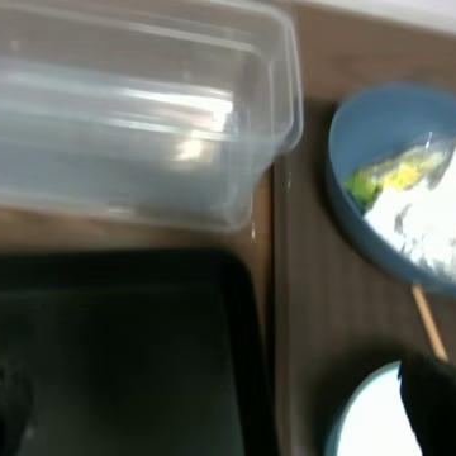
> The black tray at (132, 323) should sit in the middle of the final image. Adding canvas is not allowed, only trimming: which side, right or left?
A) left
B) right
B
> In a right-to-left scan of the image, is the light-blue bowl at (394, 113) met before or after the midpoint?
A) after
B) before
B
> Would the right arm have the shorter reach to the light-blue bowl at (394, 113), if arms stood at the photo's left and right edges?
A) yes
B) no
A
